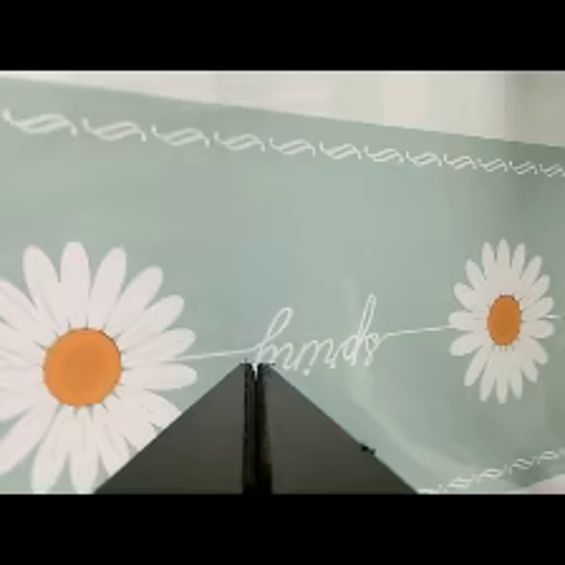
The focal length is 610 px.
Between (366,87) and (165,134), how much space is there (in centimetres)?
14.0

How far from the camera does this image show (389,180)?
39.0 centimetres

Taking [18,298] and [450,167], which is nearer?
[18,298]

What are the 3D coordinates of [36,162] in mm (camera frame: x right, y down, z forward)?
(-105, -60, 280)

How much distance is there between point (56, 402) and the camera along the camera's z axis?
290 millimetres

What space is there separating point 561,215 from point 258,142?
0.280 metres

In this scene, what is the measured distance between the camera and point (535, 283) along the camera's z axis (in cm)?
47.1

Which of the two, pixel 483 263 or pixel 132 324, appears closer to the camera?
pixel 132 324

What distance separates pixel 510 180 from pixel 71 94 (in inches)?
12.57

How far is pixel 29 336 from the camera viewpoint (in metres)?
0.282

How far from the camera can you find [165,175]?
1.024ft

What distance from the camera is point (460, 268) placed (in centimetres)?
42.7

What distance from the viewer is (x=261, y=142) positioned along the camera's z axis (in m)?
0.340

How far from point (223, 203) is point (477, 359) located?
232 mm

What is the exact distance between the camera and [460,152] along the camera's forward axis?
0.421 meters

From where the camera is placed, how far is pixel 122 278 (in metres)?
0.304

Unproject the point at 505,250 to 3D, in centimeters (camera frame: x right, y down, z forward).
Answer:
(18.0, -3.1, 45.1)

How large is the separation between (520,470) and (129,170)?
0.375 meters

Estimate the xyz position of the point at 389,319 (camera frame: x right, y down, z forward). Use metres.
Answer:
(0.083, 0.018, 0.397)

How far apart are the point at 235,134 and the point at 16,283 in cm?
13.9

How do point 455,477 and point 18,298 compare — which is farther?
point 455,477
